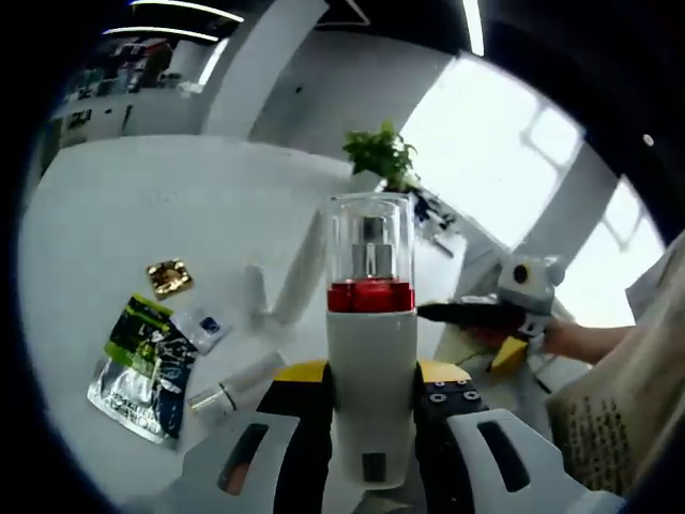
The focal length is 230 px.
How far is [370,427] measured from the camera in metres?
0.09

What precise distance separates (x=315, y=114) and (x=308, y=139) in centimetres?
36.2

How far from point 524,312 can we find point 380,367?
237 millimetres

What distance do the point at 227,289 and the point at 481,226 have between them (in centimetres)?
228.7

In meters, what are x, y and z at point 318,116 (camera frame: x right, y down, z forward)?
(-0.577, -1.869, 2.401)

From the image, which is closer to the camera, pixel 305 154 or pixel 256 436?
pixel 256 436

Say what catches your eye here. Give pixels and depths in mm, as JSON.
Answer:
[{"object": "white pump bottle", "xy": [371, 363], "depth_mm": 86}, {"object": "gold packet", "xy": [168, 276], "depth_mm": 228}]

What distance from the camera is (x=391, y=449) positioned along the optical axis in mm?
86

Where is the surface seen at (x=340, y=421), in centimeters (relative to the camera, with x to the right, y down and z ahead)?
(-1.1, 7.4, 8.9)

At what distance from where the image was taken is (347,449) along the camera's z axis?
87 mm

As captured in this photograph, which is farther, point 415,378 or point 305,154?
point 305,154

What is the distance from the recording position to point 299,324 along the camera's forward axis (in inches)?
12.06

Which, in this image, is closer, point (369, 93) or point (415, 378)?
point (415, 378)

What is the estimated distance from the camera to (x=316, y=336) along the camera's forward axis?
1.002ft

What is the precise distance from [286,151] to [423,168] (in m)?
1.60

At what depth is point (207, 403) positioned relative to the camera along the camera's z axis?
14.0 cm

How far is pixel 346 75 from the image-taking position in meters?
2.10

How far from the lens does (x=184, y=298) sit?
22.5 cm
